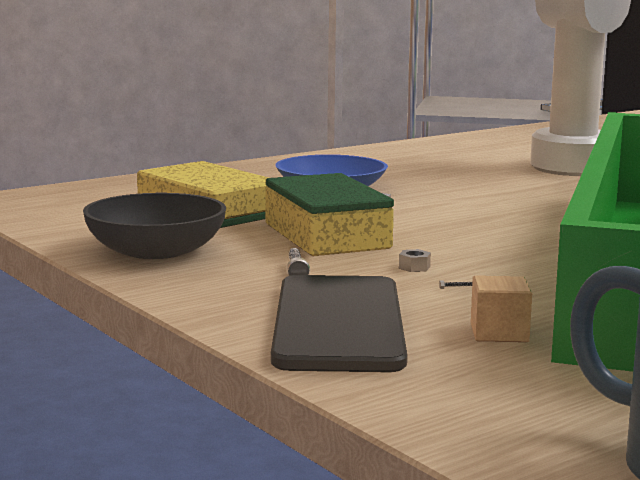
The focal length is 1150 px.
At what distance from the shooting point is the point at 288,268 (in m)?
0.736

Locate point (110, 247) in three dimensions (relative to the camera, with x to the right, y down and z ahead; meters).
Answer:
(-0.142, 0.005, 0.780)

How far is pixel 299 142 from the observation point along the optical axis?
3870 millimetres

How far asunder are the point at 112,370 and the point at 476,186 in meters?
1.861

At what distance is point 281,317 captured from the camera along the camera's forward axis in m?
0.647

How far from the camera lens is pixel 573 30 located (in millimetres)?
1053

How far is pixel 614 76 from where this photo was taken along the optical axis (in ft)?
6.329

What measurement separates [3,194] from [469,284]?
441mm

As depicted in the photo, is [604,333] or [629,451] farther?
[604,333]

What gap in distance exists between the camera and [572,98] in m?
1.068

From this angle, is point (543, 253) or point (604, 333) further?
point (543, 253)

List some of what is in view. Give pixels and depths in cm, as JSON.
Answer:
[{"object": "cube", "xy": [501, 309], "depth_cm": 63.0}, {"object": "nut", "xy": [414, 260], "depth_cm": 76.2}]

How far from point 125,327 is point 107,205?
0.498 ft

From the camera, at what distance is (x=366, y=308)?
66.4 centimetres

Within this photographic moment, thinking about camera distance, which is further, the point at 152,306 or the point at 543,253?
the point at 543,253

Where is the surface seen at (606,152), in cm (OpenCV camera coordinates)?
(19.4, -5.9, 78.1)

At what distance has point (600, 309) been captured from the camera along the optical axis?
59.2 centimetres

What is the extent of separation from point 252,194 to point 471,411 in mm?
381
